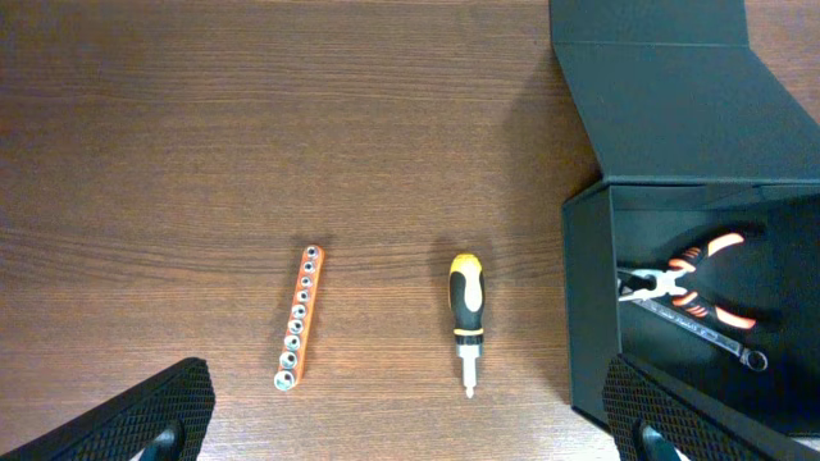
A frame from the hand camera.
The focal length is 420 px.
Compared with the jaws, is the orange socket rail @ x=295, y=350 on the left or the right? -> left
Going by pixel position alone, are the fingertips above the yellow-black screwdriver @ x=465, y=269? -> no
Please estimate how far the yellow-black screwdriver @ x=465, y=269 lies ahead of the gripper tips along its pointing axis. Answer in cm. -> 22.6
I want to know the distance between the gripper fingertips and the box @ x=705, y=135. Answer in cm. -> 35.9
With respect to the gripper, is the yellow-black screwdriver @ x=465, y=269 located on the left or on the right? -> right
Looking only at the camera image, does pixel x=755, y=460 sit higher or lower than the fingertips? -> lower
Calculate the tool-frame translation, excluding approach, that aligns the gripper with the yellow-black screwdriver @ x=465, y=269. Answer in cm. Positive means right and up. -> [4.5, -10.8]
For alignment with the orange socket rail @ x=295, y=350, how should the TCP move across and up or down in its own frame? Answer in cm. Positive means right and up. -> [-9.6, -16.8]
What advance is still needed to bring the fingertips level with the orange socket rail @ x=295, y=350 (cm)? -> 19.4
